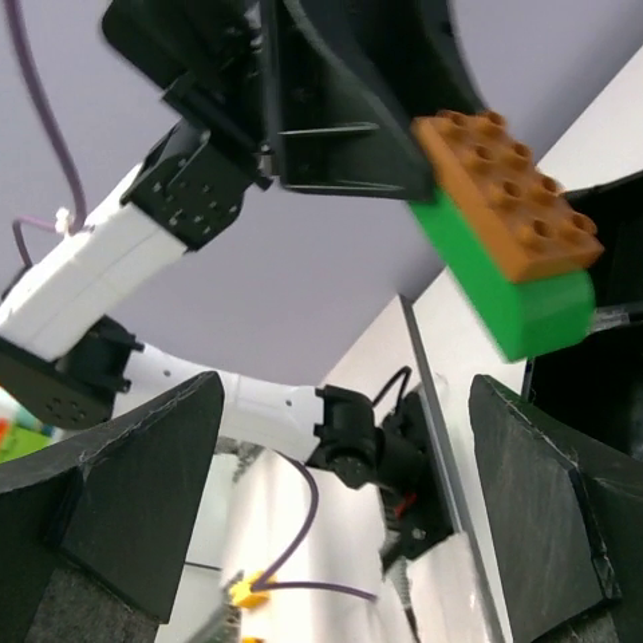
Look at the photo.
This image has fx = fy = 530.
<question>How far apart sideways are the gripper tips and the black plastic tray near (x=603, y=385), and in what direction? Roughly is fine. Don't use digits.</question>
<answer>twenty-one centimetres right</answer>
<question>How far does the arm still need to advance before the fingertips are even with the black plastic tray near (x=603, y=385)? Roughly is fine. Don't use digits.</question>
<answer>sixteen centimetres</answer>
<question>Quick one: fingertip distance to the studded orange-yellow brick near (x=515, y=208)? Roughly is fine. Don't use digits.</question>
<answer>seven centimetres</answer>
